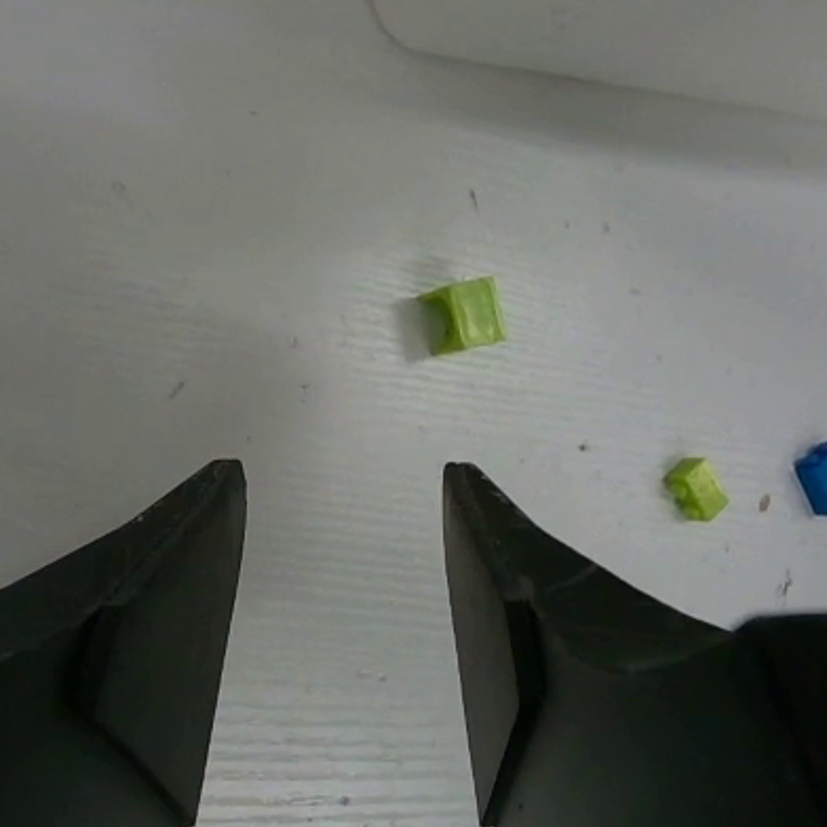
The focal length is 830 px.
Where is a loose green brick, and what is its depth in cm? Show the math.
Position in the image: (465, 315)
Edges: (455, 284), (469, 350)
Apparent size = √((469 - 455)² + (350 - 284)²) = 67 px
True size ≈ 1.6 cm
Distance = focal length × true size / apparent size = 830 × 1.6 / 67 = 19.8 cm
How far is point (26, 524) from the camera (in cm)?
16.6
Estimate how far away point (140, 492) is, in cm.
17.6
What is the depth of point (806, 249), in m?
0.27
